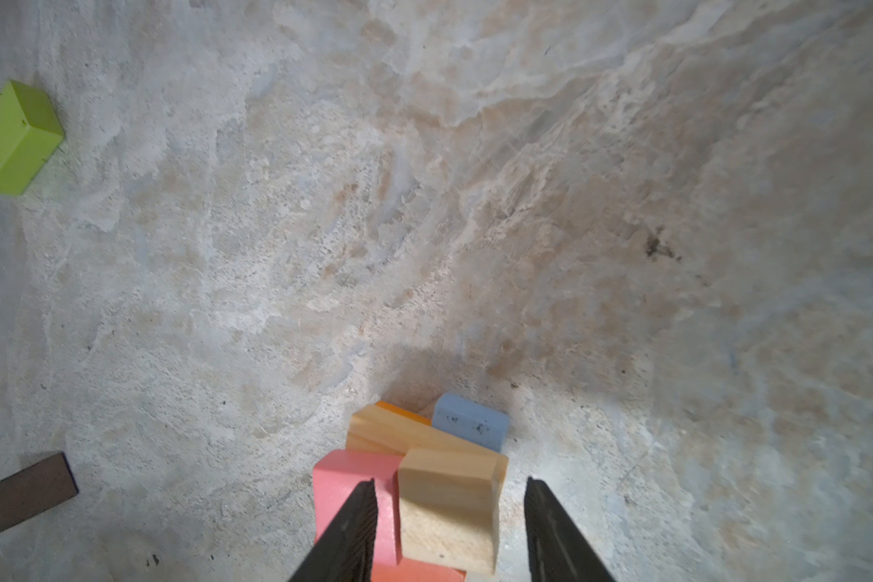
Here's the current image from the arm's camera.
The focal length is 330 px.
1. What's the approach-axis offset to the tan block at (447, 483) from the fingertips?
0.5 centimeters
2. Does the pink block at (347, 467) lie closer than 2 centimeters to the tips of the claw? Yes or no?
no
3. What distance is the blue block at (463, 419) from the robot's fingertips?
3.5 centimeters
